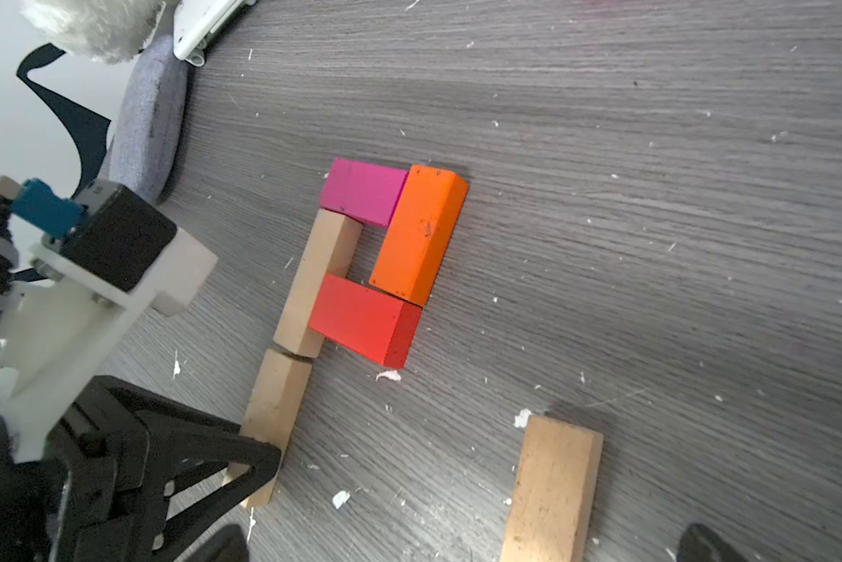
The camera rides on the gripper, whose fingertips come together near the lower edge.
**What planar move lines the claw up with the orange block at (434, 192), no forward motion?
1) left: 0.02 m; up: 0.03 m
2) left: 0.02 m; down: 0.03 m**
1

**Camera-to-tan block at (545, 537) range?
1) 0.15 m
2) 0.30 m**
1

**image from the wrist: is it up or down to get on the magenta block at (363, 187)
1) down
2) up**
2

